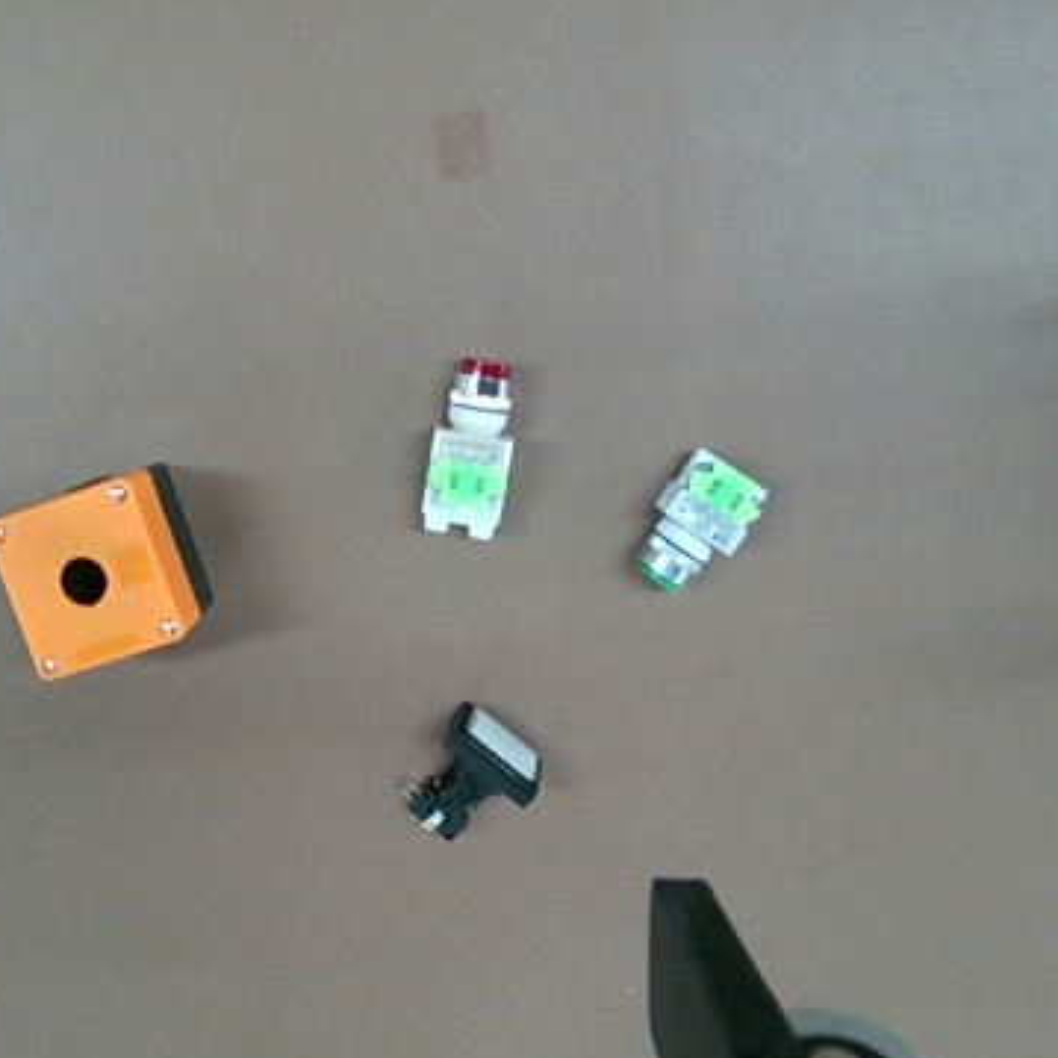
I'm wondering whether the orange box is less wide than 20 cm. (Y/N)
Y
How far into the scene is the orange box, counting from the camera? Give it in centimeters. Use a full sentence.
From the lens, the orange box is about 52.1 cm away.
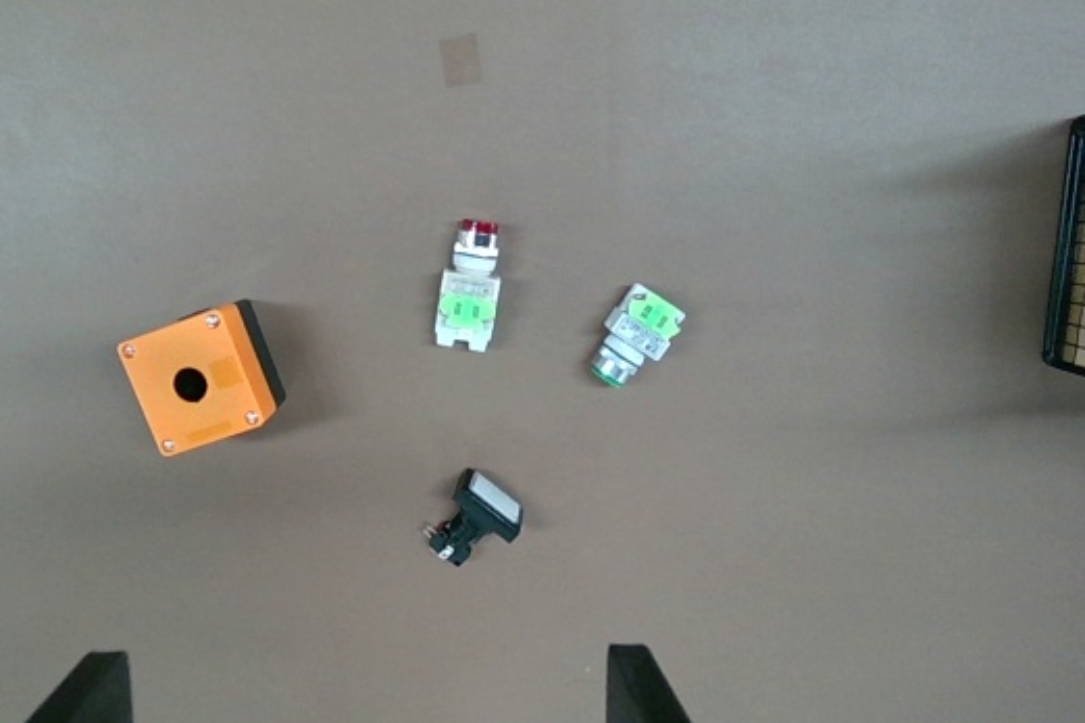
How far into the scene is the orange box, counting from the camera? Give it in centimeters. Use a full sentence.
From the lens, the orange box is about 49.5 cm away.
